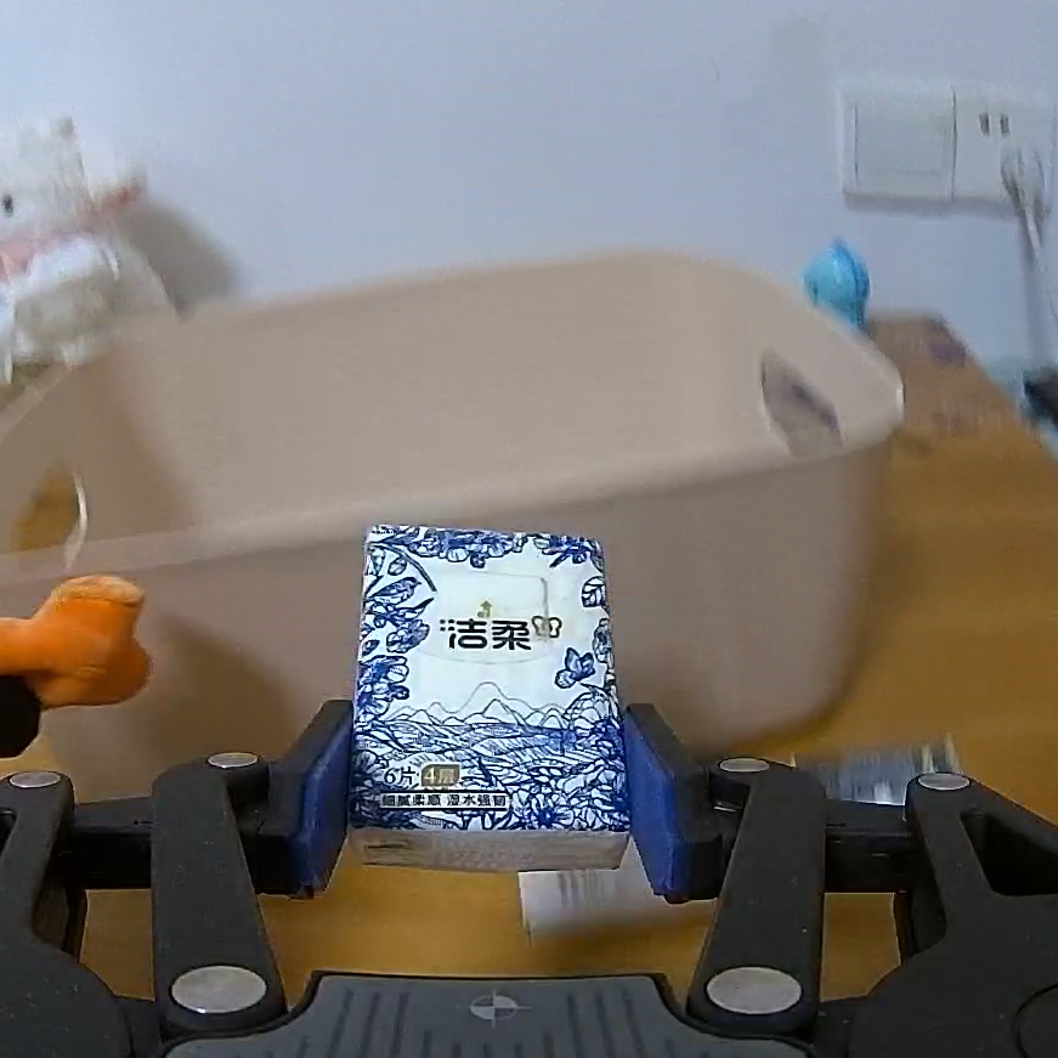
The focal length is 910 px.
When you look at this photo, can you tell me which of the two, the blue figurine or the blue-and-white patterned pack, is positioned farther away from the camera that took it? the blue figurine
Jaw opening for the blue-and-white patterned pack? 3.8 cm
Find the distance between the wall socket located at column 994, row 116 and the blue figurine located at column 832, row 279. 18.7 cm
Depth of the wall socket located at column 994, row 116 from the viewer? 51.3 cm
